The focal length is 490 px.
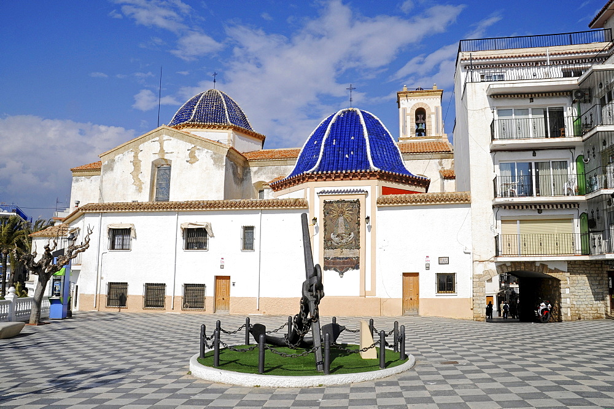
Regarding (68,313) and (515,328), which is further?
(68,313)

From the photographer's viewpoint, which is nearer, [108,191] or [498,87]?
[498,87]

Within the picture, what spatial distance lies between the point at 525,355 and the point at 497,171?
12789 mm

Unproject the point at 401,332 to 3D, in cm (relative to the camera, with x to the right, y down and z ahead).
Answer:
(230, 312, 1188)

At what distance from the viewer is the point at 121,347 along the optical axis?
49.5 ft

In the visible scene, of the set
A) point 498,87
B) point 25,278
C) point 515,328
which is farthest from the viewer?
point 25,278

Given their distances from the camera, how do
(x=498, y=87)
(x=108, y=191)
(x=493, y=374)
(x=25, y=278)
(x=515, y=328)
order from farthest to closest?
(x=25, y=278) → (x=108, y=191) → (x=498, y=87) → (x=515, y=328) → (x=493, y=374)

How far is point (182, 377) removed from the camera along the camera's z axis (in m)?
10.7

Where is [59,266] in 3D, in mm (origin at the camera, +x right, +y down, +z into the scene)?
(-11221, 2809, 22031)

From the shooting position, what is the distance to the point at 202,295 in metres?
26.3

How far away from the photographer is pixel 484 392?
9188 millimetres

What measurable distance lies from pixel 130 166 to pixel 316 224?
14.6 metres

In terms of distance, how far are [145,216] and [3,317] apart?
8.75 meters

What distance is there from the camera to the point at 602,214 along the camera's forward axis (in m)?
22.5

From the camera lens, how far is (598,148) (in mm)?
22891

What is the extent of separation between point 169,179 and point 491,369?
2528 centimetres

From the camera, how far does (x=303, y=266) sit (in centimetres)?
2528

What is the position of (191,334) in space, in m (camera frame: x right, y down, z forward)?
(-4.26, 4.79, 17.98)

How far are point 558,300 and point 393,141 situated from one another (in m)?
12.2

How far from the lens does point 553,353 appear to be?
43.7 ft

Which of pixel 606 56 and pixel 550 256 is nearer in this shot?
pixel 550 256

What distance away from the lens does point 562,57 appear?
2933 cm

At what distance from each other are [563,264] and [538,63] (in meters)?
14.3
